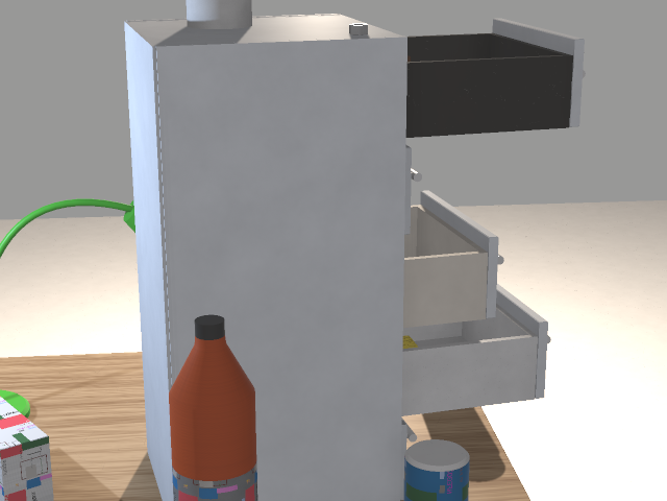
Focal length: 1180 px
**Question:** quick q: the bottle near [213, 422] under 200 cm from the cam?
**Answer:** yes

**Question:** The box near [0, 451] is how far from the camera?
**Answer:** approximately 139 cm

**Question:** How far into the scene is the spot at [489, 390], counting from the camera?
**Answer:** approximately 144 cm

**Question:** Does the gap between the lens and the spot at [478, 472] exceed 70 cm?
**Answer:** yes

